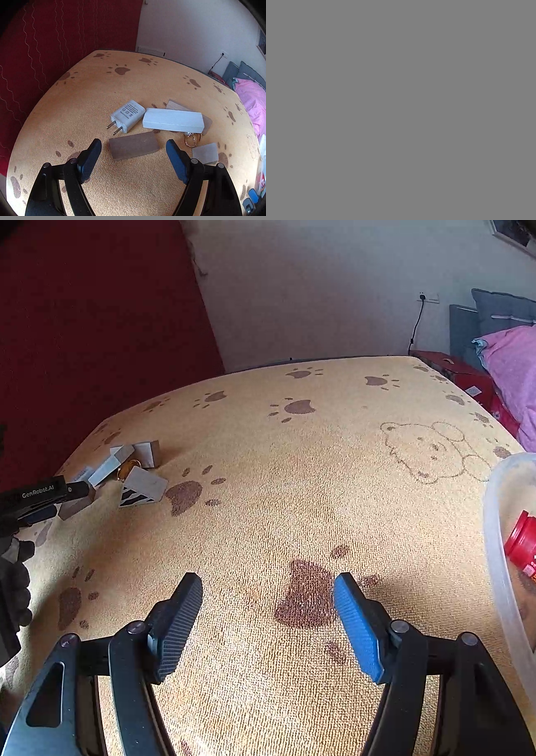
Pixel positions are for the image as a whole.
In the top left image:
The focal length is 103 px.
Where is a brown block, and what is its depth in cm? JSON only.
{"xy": [133, 145], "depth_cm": 12.0}
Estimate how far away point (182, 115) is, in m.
0.136
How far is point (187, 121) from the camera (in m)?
0.128
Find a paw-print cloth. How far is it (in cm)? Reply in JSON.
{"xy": [83, 107], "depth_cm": 16.2}
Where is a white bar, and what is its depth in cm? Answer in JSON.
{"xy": [173, 120], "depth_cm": 13.5}
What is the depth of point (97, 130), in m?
0.140
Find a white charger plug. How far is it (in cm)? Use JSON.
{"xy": [126, 115], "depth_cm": 13.8}
